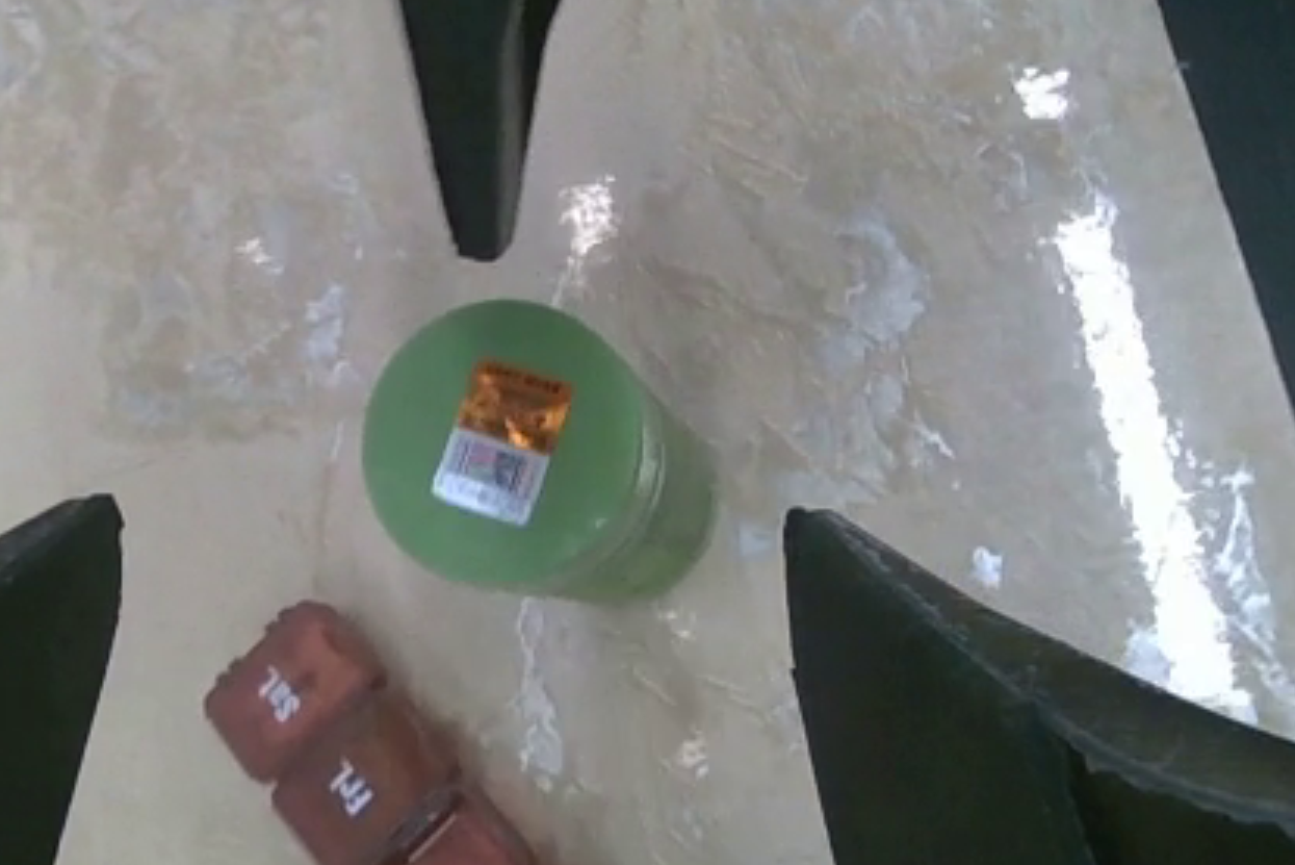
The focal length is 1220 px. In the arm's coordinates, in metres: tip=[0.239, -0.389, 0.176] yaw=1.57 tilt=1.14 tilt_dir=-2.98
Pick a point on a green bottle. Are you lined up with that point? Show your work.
Green bottle: at (528, 469)
Spot straight below the gripper: (575, 577)
Gap right in the picture ≈ -0.007 m
Gap up in the picture ≈ 0.018 m
Picture right, in the arm's axes = (cos(yaw), sin(yaw)) = (cos(1.57), sin(1.57)) = (0.001, 1.000)
Picture up, in the arm's axes = (-sin(yaw), cos(yaw)) = (-1.000, 0.001)
Move = gap right × picture right + gap up × picture up = -0.007 × (0.001, 1.000) + 0.018 × (-1.000, 0.001) = (-0.018, -0.007) m
Goal = tip + move = (0.239, -0.389) + (-0.018, -0.007) = (0.221, -0.396) m
Length of the move = √((-0.018)² + (-0.007)²) = 0.019 m
Lined up (within 0.02 m)? 0.019 < 0.02, so yes
